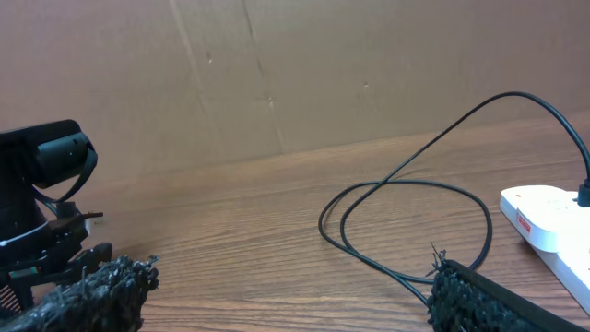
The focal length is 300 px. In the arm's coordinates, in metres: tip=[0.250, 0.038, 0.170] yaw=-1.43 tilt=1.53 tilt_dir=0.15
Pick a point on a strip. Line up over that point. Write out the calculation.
Strip: at (545, 217)
Going straight down, the gripper lands: below the image
Gap right in the image ≈ 0.199 m
Gap up in the image ≈ 0.148 m
Image right, in the arm's axes = (cos(yaw), sin(yaw)) = (cos(-1.43), sin(-1.43)) = (0.140, -0.990)
Image up, in the arm's axes = (-sin(yaw), cos(yaw)) = (0.990, 0.140)
Move = gap right × image right + gap up × image up = 0.199 × (0.140, -0.990) + 0.148 × (0.990, 0.140) = (0.174, -0.176) m
New position = tip + move = (0.250, 0.038) + (0.174, -0.176) = (0.424, -0.138) m
Length of the move = √(0.174² + (-0.176)²) = 0.247 m
Already lined up (within 0.02 m)? 0.247 ≥ 0.02, so no
